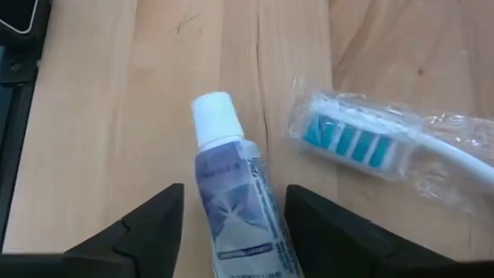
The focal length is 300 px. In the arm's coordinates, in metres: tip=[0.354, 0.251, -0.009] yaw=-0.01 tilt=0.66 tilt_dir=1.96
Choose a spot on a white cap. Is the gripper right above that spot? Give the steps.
White cap: at (217, 120)
Going straight down, the gripper lands at: (242, 195)
Offset right in the picture ≈ -0.004 m
Offset up in the picture ≈ 0.023 m
Picture right, in the arm's axes = (cos(yaw), sin(yaw)) = (cos(-0.01), sin(-0.01)) = (1.000, -0.010)
Picture up, in the arm's axes = (-sin(yaw), cos(yaw)) = (0.010, 1.000)
Move = offset right × picture right + offset up × picture up = -0.004 × (1.000, -0.010) + 0.023 × (0.010, 1.000) = (-0.004, 0.023) m
Target = tip + move = (0.354, 0.251) + (-0.004, 0.023) = (0.350, 0.274) m
Distance to move = √((-0.004)² + 0.023²) = 0.023 m
Lined up (within 0.02 m)? 0.023 ≥ 0.02, so no
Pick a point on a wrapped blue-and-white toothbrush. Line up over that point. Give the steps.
Wrapped blue-and-white toothbrush: at (401, 147)
Going straight down, the gripper lands at: (242, 195)
Offset right in the picture ≈ 0.053 m
Offset up in the picture ≈ 0.014 m
Picture right, in the arm's axes = (cos(yaw), sin(yaw)) = (cos(-0.01), sin(-0.01)) = (1.000, -0.010)
Picture up, in the arm's axes = (-sin(yaw), cos(yaw)) = (0.010, 1.000)
Move = offset right × picture right + offset up × picture up = 0.053 × (1.000, -0.010) + 0.014 × (0.010, 1.000) = (0.053, 0.013) m
Target = tip + move = (0.354, 0.251) + (0.053, 0.013) = (0.407, 0.264) m
Distance to move = √(0.053² + 0.013²) = 0.055 m
Already lined up (within 0.02 m)? 0.055 ≥ 0.02, so no
